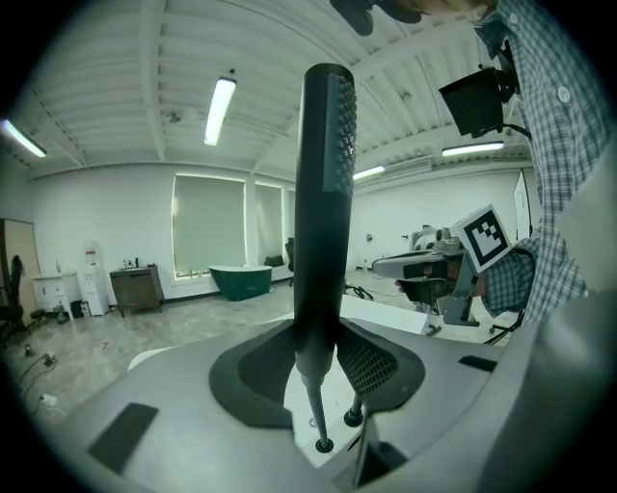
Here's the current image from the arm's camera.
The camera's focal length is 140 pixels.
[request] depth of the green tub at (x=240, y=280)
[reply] Somewhere near 257.4 centimeters.
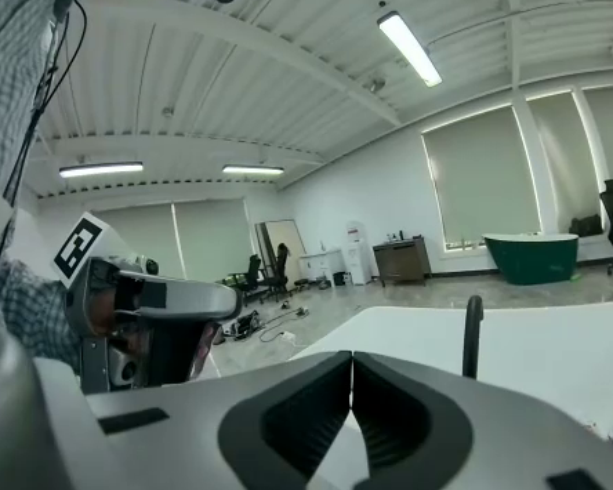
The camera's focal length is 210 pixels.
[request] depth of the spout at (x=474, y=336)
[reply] Somewhere near 24.9 centimeters.
